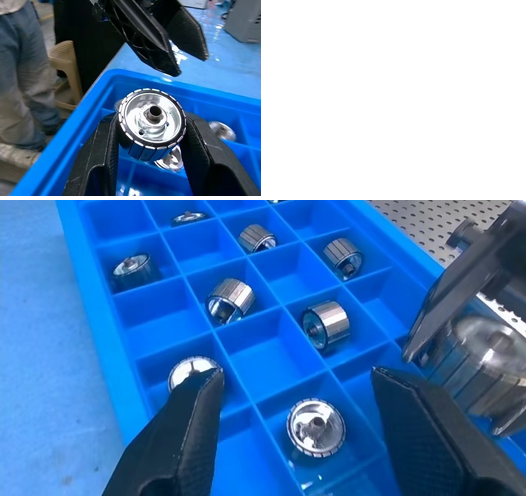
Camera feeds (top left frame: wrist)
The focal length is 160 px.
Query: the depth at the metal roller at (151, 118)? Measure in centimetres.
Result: Its depth is about 8.0cm.
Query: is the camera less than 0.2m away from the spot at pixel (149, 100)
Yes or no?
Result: yes
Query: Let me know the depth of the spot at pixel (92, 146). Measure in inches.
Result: Depth: 2.6in.
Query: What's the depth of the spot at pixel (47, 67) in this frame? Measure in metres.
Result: About 0.808m from the camera.
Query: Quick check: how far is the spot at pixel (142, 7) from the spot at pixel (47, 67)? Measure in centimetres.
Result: Best guess: 83.2cm.
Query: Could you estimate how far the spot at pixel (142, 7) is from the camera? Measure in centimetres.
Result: Maybe 9.6cm.
